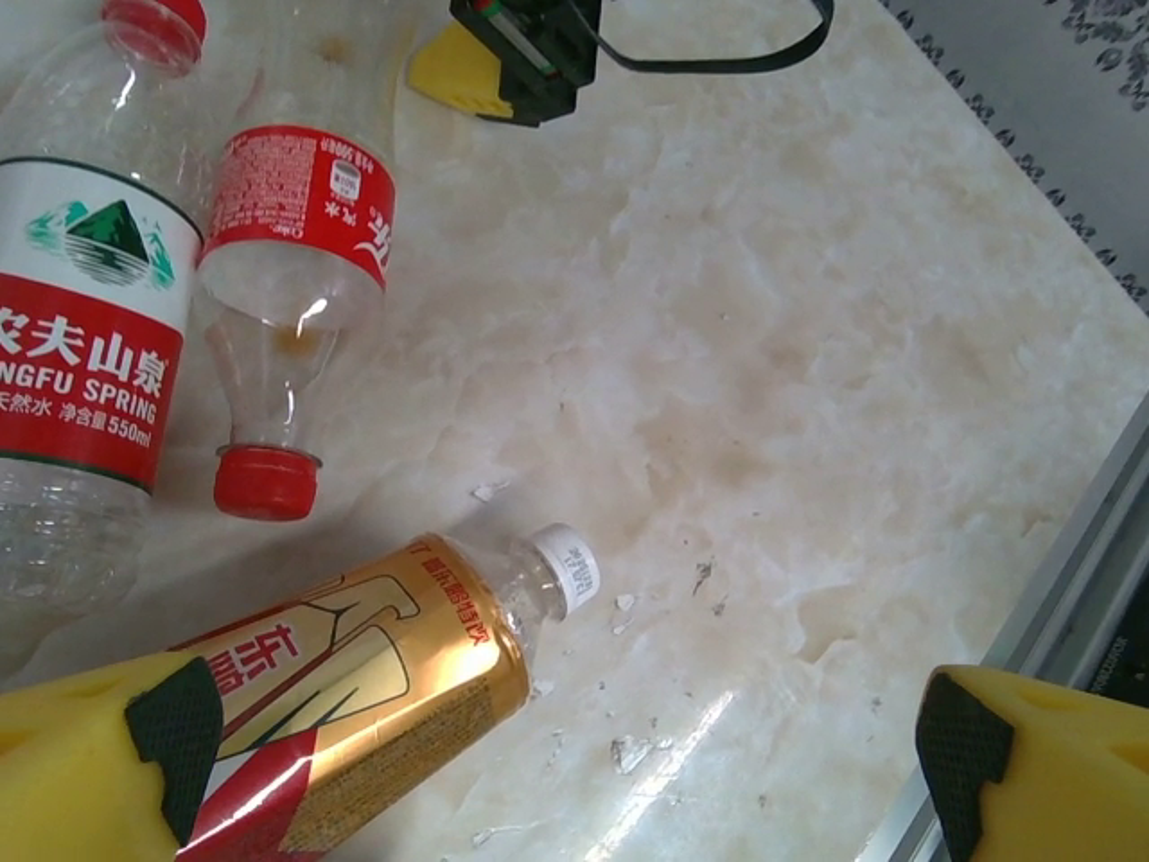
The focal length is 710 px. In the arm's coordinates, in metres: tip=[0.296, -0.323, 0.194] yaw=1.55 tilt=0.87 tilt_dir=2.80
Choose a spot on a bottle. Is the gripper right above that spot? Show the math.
Bottle: pixel (365, 681)
Spot straight below the gripper: (422, 697)
Error right in the picture ≈ -0.016 m
Error up in the picture ≈ 0.004 m
Picture right, in the arm's axes = (cos(yaw), sin(yaw)) = (cos(1.55), sin(1.55)) = (0.021, 1.000)
Picture up, in the arm's axes = (-sin(yaw), cos(yaw)) = (-1.000, 0.021)
Move = error right × picture right + error up × picture up = -0.016 × (0.021, 1.000) + 0.004 × (-1.000, 0.021) = (-0.004, -0.016) m
Goal = tip + move = (0.296, -0.323) + (-0.004, -0.016) = (0.292, -0.339) m
Length of the move = √((-0.004)² + (-0.016)²) = 0.016 m
Lined up (within 0.02 m)? 0.016 < 0.02, so yes
